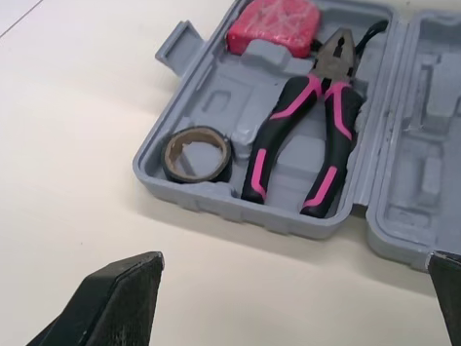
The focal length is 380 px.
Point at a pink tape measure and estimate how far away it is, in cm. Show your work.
Position in the image: (272, 21)
Endpoints: (234, 23), (317, 27)
Apparent size = √((317 - 234)² + (27 - 23)²) = 83 px
True size ≈ 6.0 cm
Distance = focal length · true size / apparent size = 380 · 6.0 / 83 = 27.5 cm
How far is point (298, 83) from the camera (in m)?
0.23
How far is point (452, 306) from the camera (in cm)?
8.9
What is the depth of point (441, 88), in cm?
23.1
